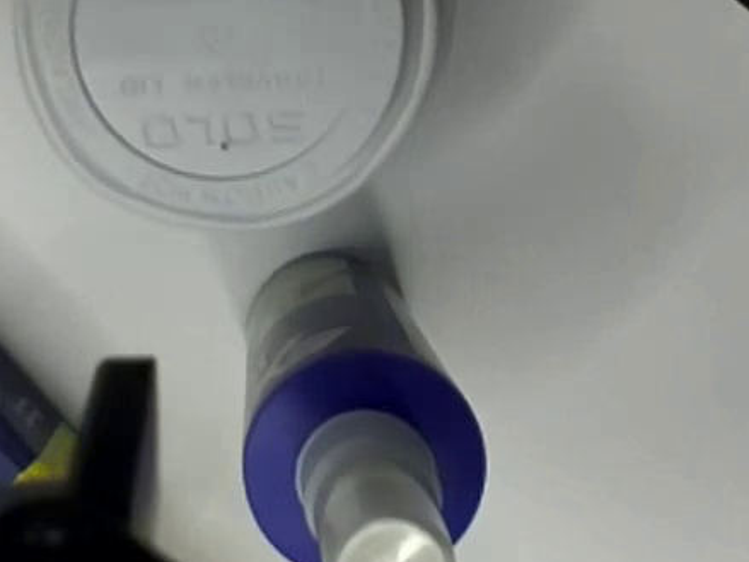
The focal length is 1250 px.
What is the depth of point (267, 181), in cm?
26.0
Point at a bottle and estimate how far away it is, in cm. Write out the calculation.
Location: (362, 431)
Edges: (246, 438), (483, 444)
Size in pixels = √((483 - 246)² + (444 - 438)²) = 237 px
Actual size ≈ 4.8 cm
Depth = focal length · actual size / size in pixels = 1250 · 4.8 / 237 = 25.3 cm
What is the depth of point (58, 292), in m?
0.390
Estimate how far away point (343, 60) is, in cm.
25.3
